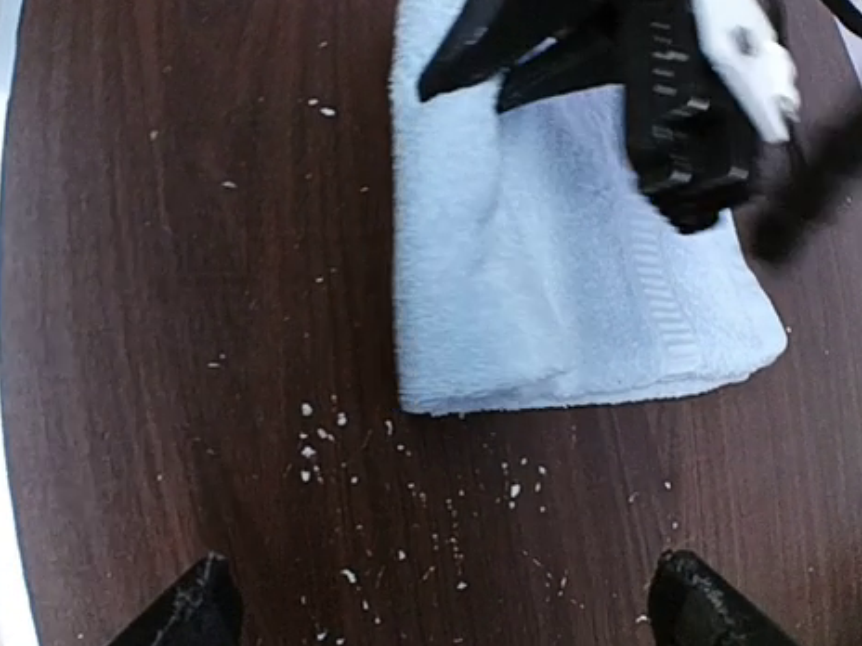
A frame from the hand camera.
Input: The towel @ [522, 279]: nearer than 70 mm to the end effector's fingertips? Return a boolean.
Output: false
